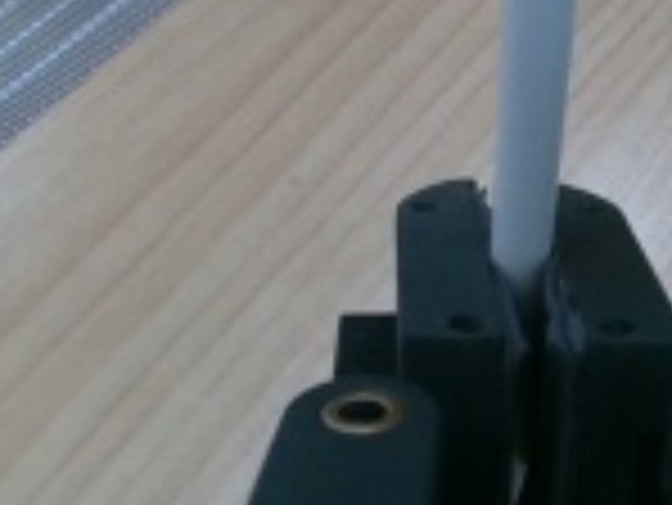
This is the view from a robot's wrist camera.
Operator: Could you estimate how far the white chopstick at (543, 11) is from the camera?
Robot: 7.8 cm
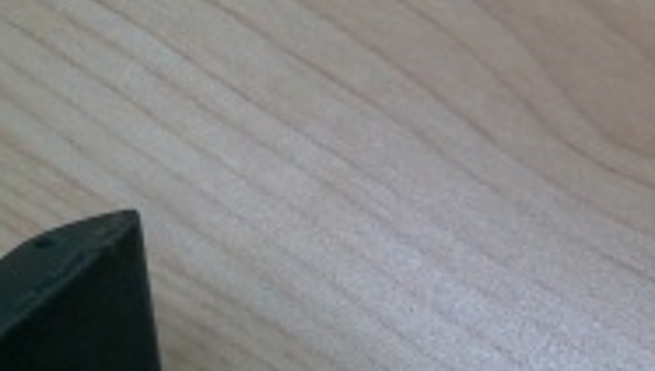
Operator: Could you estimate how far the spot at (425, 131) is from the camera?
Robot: 11.1 cm
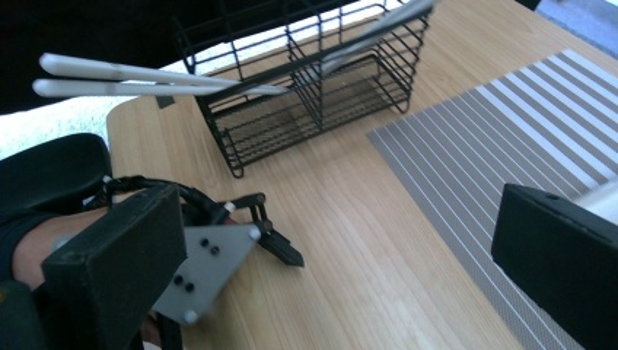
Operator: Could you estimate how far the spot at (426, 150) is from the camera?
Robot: 33.3 cm
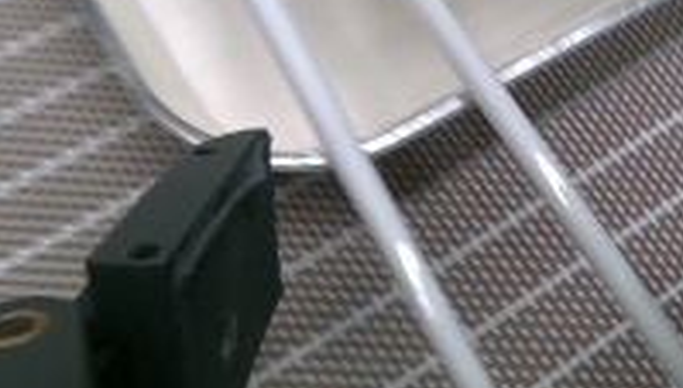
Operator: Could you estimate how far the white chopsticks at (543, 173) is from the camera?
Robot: 10.7 cm
